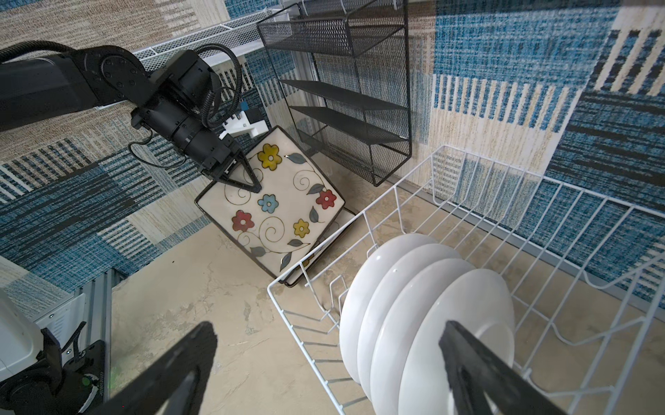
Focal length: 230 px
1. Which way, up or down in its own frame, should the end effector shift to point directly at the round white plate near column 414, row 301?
down
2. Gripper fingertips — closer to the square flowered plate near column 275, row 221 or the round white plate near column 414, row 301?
the round white plate
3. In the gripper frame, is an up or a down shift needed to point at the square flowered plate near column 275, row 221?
down
